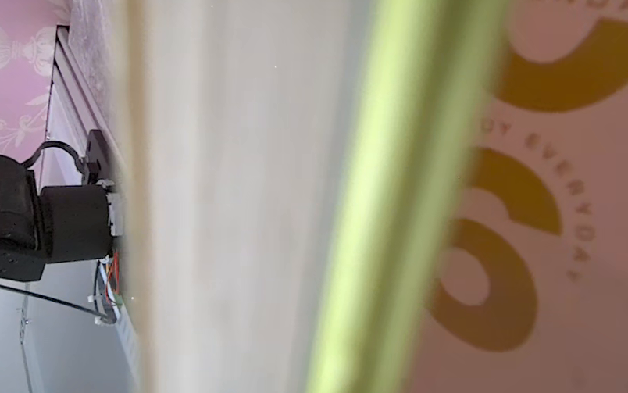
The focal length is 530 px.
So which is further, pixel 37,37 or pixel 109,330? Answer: pixel 37,37
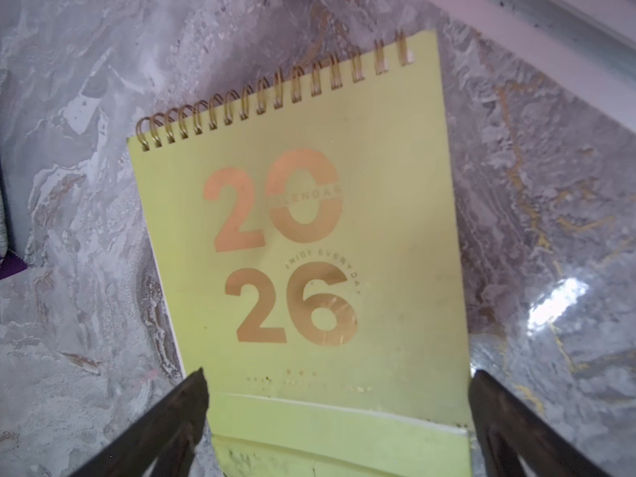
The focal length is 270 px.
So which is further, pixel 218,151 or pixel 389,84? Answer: pixel 218,151
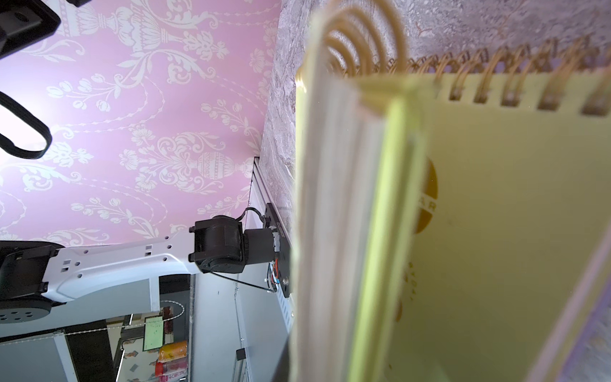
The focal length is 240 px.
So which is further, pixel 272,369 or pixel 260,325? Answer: pixel 260,325
